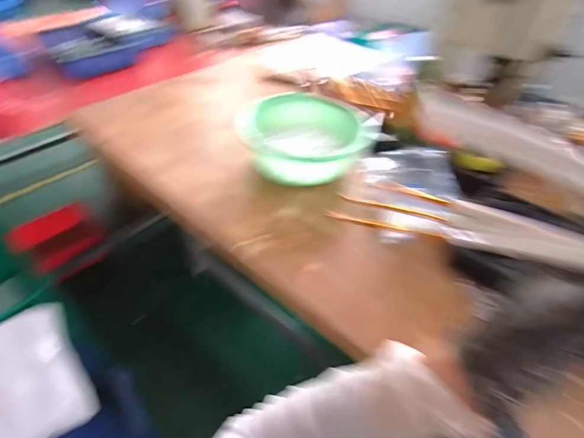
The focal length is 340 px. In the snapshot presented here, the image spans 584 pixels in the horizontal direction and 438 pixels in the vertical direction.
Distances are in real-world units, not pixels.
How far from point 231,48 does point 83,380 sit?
4.909ft

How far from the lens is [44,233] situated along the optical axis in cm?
151.5

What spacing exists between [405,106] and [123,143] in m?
0.910

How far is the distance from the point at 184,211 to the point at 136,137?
0.404 meters

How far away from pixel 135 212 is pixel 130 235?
106mm

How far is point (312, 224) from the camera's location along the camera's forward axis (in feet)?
2.480

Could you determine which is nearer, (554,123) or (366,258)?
(366,258)

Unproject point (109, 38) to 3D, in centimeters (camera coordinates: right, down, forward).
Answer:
(-80.4, -79.4, 148.3)

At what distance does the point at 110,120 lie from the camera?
100.9cm

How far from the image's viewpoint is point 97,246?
1481 mm

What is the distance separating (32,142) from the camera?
1929 millimetres

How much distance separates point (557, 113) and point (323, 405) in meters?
1.231

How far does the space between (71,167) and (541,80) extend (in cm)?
249.0

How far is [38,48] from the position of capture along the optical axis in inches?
50.79

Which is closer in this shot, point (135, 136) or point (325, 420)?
point (325, 420)

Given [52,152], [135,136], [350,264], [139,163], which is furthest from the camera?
[52,152]

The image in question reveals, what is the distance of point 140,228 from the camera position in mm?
1529

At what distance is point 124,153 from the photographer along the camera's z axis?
2.973 feet

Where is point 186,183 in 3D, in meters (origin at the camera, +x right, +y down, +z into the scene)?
(-0.266, -0.088, 0.845)

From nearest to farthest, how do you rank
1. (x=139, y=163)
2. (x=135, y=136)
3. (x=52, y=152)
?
(x=139, y=163)
(x=135, y=136)
(x=52, y=152)

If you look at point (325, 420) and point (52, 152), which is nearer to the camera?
point (325, 420)

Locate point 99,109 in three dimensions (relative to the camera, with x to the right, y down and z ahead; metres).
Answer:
(-0.598, -0.341, 1.045)

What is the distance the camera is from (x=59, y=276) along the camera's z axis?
4.477 ft
